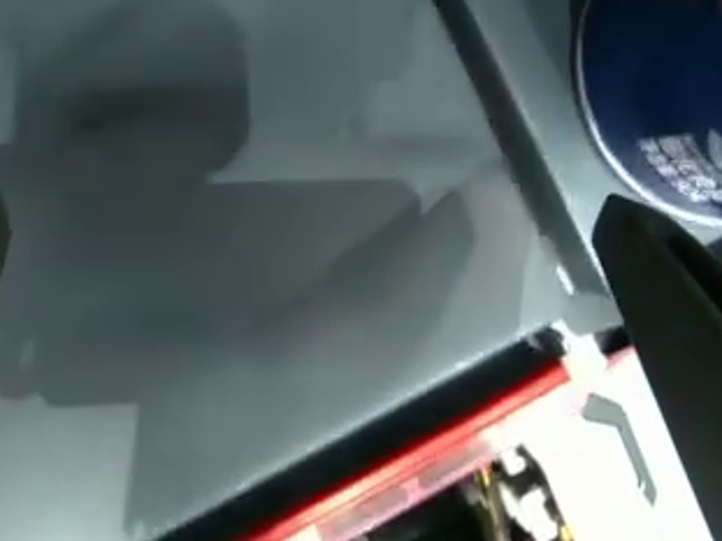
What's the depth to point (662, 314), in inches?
Roughly 4.6 in.
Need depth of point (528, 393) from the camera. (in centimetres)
It's roughly 16.7 cm from the lens.
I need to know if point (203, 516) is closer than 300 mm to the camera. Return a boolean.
True
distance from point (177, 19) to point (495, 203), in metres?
About 0.076 m apart.
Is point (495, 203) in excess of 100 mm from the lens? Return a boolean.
True
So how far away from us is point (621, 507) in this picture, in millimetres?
Its depth is about 1079 mm.
